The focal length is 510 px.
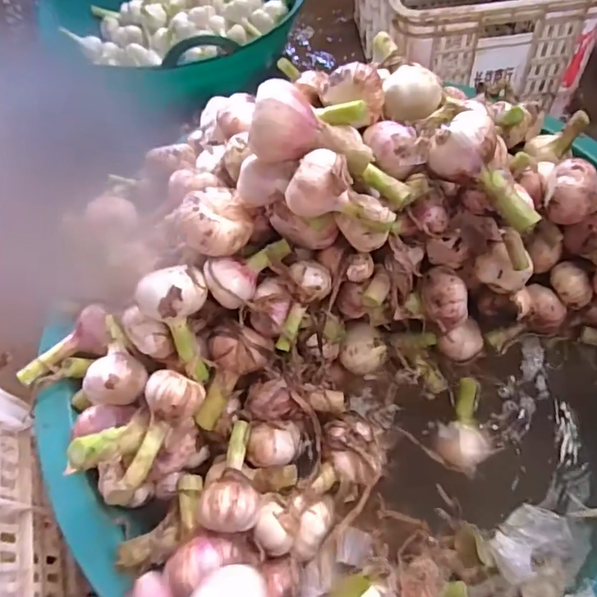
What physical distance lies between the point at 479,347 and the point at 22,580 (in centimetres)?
49.3

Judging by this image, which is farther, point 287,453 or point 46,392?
point 46,392

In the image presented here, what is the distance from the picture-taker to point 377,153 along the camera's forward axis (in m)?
0.431

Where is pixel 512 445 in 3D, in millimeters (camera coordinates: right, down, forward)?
(219, 149, 514)

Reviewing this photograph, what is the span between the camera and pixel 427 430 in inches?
21.41

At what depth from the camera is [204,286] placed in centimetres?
44.9

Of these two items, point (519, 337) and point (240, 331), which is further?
point (519, 337)

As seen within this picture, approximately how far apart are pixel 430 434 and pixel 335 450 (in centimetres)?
10.3

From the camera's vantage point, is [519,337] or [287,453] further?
[519,337]

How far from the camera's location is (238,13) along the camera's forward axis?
1.071 meters

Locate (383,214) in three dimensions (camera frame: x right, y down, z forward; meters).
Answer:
(0.067, -0.066, 0.390)

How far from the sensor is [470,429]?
533mm

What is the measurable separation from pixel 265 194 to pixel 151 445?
234 mm

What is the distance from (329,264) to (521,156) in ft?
0.758

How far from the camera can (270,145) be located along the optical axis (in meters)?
0.387

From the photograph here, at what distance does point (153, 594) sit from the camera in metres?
0.303

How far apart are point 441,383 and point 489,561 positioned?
0.169 metres

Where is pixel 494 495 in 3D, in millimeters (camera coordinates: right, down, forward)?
(194, 192, 501)

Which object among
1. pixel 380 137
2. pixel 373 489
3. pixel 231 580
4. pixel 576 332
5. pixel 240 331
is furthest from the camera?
pixel 576 332

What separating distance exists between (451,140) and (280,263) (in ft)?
0.594

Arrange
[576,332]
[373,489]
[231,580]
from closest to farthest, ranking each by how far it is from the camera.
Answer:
[231,580]
[373,489]
[576,332]

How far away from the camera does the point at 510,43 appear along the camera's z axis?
2.511 feet

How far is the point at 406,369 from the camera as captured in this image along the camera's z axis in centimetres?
56.9
